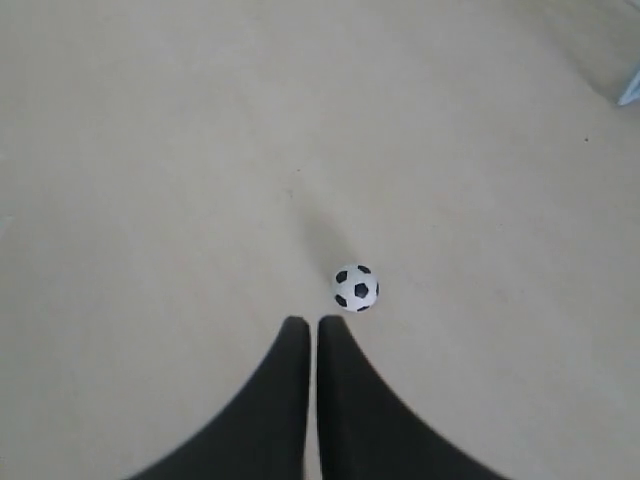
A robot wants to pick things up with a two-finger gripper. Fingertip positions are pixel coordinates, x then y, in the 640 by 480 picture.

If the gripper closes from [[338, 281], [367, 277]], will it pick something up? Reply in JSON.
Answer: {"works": false, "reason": "too_narrow"}

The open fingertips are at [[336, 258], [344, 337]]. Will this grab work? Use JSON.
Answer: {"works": true}

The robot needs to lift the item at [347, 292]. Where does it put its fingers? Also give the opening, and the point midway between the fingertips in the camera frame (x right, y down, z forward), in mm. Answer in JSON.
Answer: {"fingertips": [[320, 300], [392, 288]], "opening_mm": 55, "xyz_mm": [29, 57, 376]}

